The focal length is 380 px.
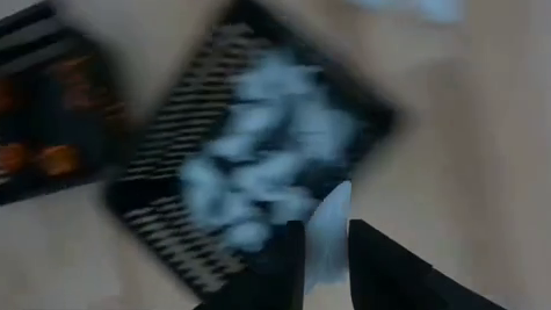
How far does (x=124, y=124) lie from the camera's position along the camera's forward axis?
281mm

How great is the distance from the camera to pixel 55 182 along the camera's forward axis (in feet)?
0.853

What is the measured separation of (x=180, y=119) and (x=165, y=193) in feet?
0.191

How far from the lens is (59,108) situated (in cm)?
30.6

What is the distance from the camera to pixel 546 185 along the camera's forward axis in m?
0.206

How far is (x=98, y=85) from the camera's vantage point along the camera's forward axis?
0.253m

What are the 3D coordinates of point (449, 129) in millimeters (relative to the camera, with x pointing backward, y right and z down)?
(-220, 104, -15)

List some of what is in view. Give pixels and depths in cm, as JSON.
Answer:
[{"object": "white-piece tray", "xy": [252, 159], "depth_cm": 25.0}]

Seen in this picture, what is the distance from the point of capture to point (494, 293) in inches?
8.57

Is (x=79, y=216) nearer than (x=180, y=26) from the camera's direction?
No

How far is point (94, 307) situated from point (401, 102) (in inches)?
11.38

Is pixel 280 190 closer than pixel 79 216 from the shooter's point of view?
Yes

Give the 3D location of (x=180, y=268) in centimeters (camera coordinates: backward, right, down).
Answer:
(-22.6, -5.7, 6.9)

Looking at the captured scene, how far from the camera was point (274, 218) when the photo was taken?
9.70 inches

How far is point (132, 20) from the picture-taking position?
28.0 centimetres

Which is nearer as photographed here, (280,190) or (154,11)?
(280,190)

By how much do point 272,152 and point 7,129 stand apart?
237 millimetres

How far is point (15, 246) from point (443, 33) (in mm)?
378
